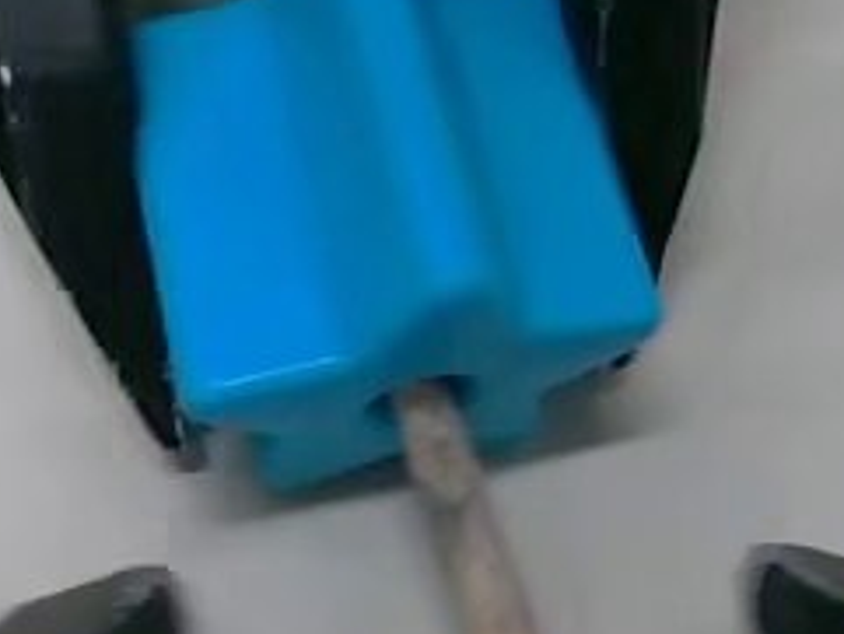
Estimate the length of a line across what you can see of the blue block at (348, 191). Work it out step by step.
Actual size ≈ 3.2 cm
Endpoints: (155, 253), (596, 113)
Apparent size = √((596 − 155)² + (253 − 113)²) = 463 px
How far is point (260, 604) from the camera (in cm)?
10.5
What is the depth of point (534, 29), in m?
0.099
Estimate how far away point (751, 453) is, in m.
0.108
